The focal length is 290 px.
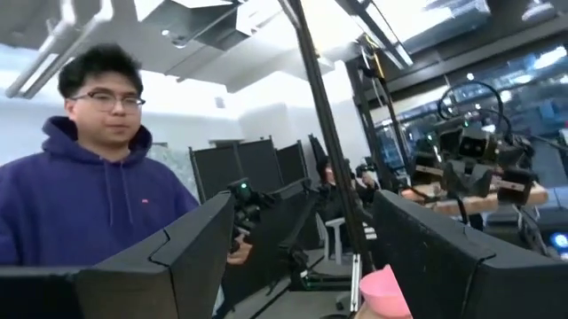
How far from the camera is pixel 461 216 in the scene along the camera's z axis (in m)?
1.554

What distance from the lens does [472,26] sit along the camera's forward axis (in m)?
4.042

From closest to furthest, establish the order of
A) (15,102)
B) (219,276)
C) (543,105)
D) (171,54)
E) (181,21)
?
(219,276) < (181,21) < (15,102) < (171,54) < (543,105)

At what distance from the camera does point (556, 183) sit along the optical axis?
366.0 centimetres

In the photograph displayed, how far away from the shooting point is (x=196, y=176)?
309.3 centimetres

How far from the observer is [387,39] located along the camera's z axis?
10.264 feet

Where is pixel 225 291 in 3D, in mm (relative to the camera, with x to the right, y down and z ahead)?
(-581, 1370, 2952)

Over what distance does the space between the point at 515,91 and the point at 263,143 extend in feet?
11.728

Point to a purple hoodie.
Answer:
(90, 204)

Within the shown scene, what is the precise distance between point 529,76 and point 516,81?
0.472 feet

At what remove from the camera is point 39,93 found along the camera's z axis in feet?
9.688

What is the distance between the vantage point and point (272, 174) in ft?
12.587

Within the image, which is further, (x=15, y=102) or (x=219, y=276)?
(x=15, y=102)

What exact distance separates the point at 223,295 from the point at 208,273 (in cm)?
321.9

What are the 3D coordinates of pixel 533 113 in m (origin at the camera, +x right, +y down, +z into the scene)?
(3.393, -0.590, 3.864)

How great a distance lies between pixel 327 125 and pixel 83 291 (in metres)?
0.829

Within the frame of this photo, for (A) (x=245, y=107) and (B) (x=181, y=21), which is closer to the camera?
(B) (x=181, y=21)

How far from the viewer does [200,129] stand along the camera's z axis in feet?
13.291
